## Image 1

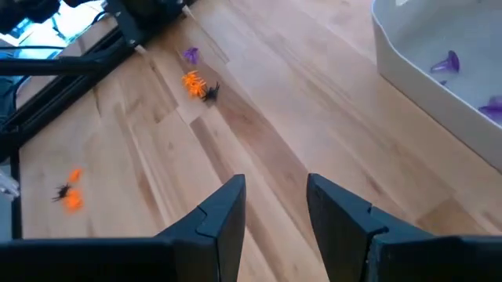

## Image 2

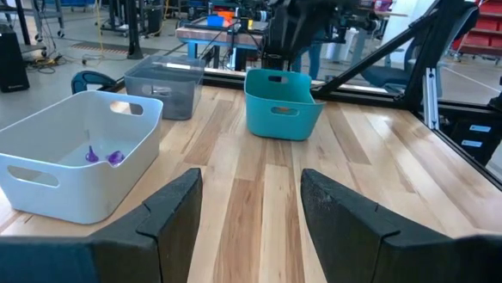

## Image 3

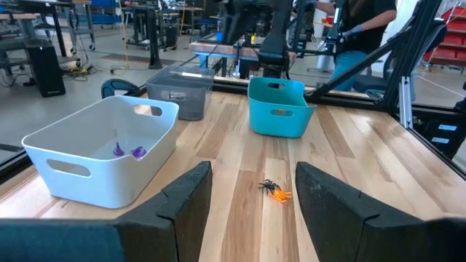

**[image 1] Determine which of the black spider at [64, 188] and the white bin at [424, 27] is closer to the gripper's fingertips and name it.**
the white bin

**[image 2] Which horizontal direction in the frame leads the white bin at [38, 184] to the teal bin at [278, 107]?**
right

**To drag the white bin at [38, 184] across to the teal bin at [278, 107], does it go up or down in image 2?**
up

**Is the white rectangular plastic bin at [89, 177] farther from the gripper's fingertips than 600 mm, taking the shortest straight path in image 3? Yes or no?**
no

